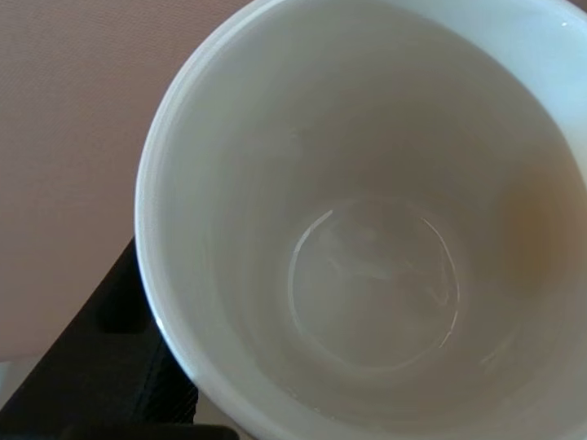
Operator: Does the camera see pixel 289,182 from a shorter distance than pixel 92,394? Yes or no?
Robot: No
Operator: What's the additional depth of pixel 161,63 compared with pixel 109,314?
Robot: Around 8.2in
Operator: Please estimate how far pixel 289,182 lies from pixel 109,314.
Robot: Around 2.0in
